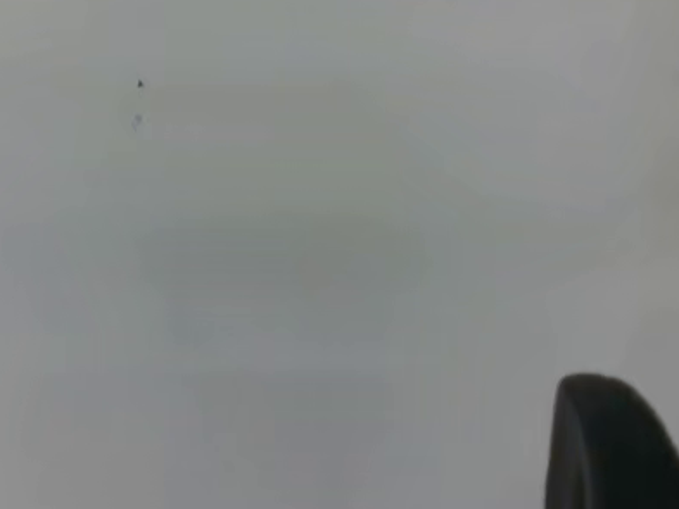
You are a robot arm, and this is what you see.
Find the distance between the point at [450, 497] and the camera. 46.8 centimetres
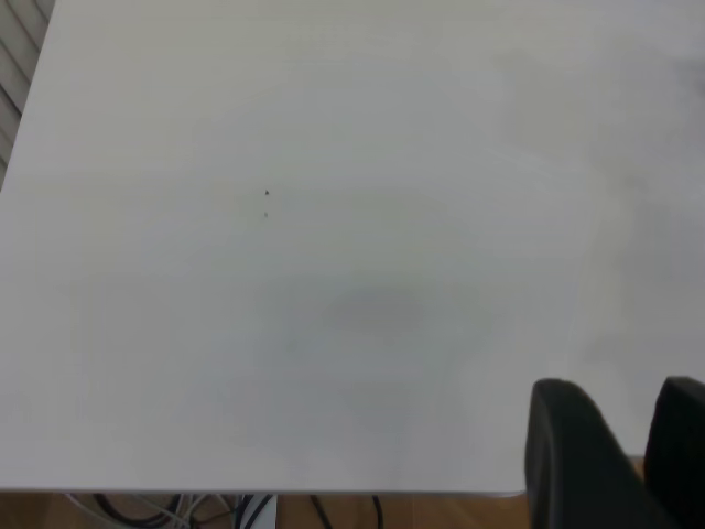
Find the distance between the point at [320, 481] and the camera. 45.5 centimetres
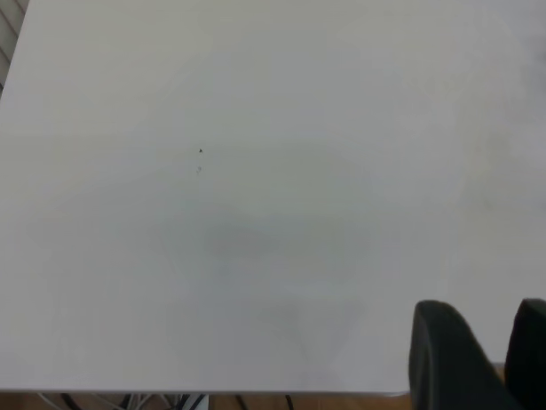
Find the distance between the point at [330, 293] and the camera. 48.4 centimetres
